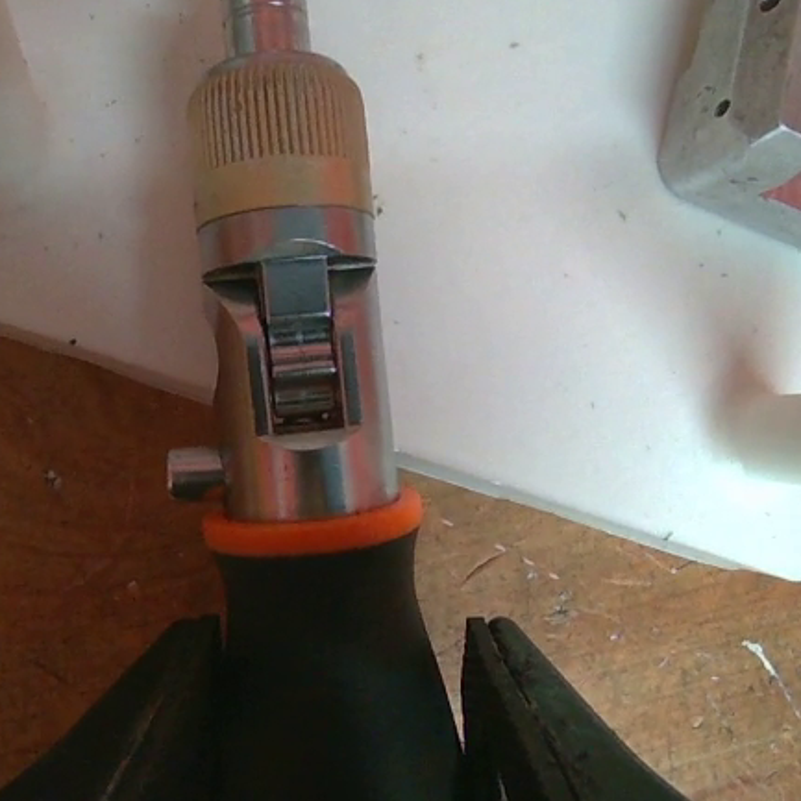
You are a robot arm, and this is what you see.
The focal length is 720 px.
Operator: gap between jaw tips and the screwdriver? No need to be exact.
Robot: 18 millimeters
